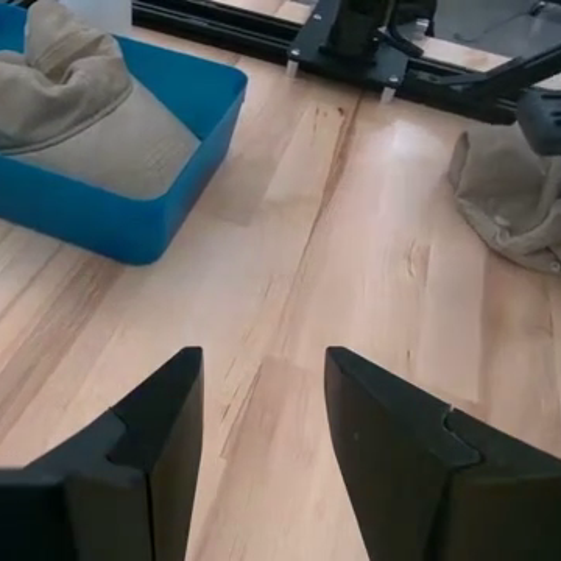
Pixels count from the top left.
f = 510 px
my fingertips and the tan hat at pixel (544, 226): how far apart? Reply in plain English.
I estimate 35.8 cm.
